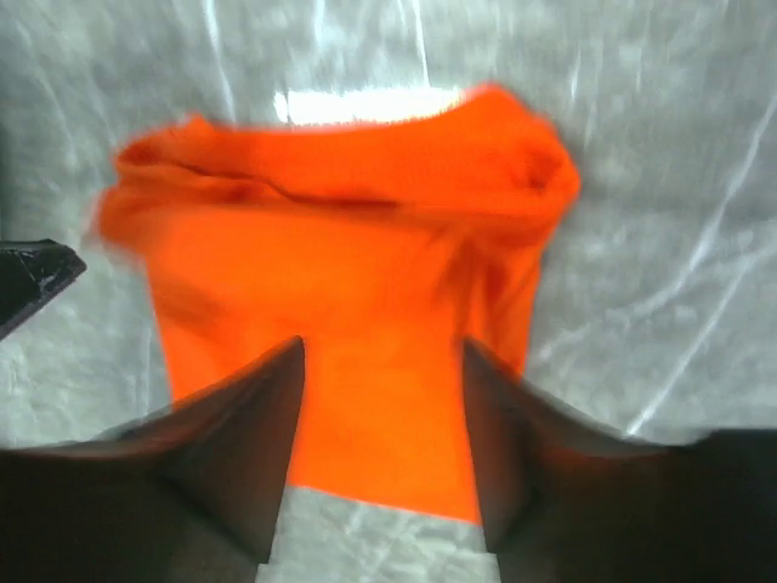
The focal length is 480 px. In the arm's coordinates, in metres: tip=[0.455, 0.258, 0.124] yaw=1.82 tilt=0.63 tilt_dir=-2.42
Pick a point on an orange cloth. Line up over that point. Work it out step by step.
Orange cloth: at (381, 243)
Where the gripper would land: (445, 274)
Gap right in the picture ~ -0.028 m
Gap up in the picture ~ 0.015 m
Picture right, in the arm's axes = (cos(yaw), sin(yaw)) = (cos(1.82), sin(1.82)) = (-0.247, 0.969)
Picture up, in the arm's axes = (-sin(yaw), cos(yaw)) = (-0.969, -0.247)
Move = gap right * picture right + gap up * picture up = -0.028 * (-0.247, 0.969) + 0.015 * (-0.969, -0.247) = (-0.008, -0.031) m
Target = tip + move = (0.455, 0.258) + (-0.008, -0.031) = (0.447, 0.227) m
Distance to move = sqrt((-0.008)**2 + (-0.031)**2) = 0.032 m
Lined up before the move (within 0.02 m)? 0.032 >= 0.02, so no
